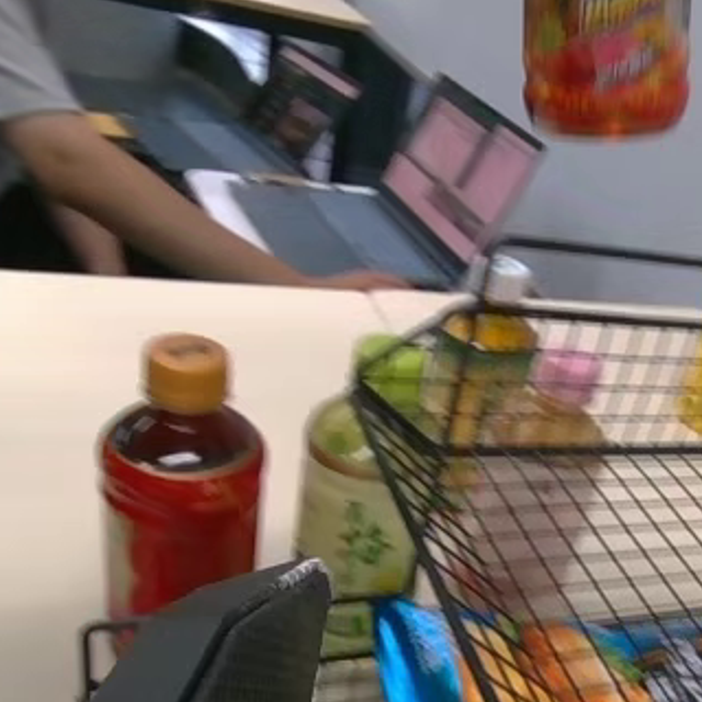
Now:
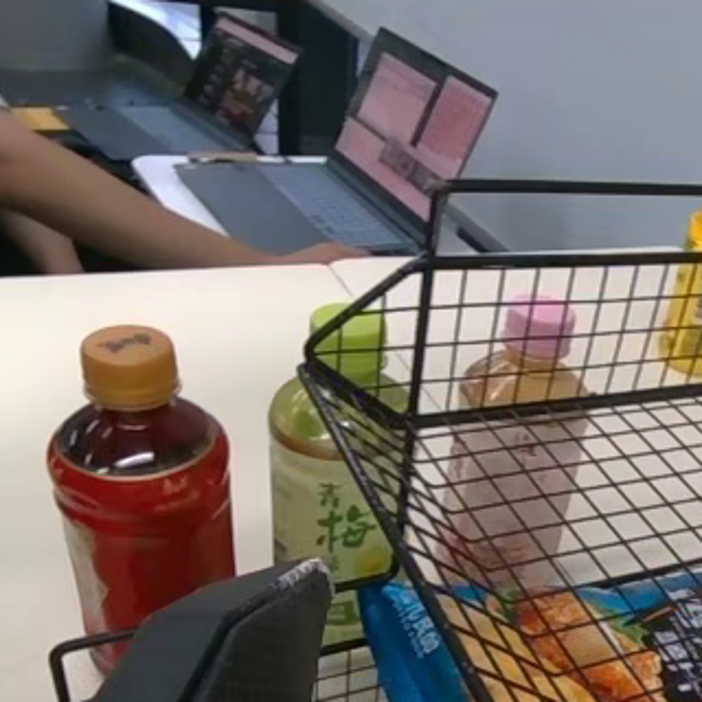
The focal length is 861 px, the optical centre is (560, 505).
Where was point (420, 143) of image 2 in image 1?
[465, 186]
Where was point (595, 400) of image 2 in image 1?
[614, 448]
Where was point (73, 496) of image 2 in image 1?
[118, 487]
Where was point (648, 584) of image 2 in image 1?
[649, 626]
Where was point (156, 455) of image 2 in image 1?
[199, 456]
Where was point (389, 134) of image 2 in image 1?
[436, 174]
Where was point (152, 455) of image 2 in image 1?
[195, 456]
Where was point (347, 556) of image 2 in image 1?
[363, 571]
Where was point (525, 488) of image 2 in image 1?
[543, 524]
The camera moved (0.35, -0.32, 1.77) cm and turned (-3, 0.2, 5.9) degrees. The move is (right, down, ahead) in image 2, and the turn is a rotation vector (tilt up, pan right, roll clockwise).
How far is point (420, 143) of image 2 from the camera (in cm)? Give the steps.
In image 1: (465, 186)
Lens distortion: small
Corrected for the turn = (465, 186) rotated by (3, -0.2, -5.9) degrees = (425, 146)
Disparity in x = 425 − 420 = 5 px, too small to triangulate
Estimated depth ≈ 113.5 cm
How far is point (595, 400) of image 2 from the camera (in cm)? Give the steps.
In image 1: (614, 448)
Lens distortion: small
Corrected for the turn = (614, 448) rotated by (3, -0.2, -5.9) degrees = (603, 397)
Disparity in x = 603 − 595 = 8 px, too small to triangulate
Estimated depth ≈ 30.6 cm
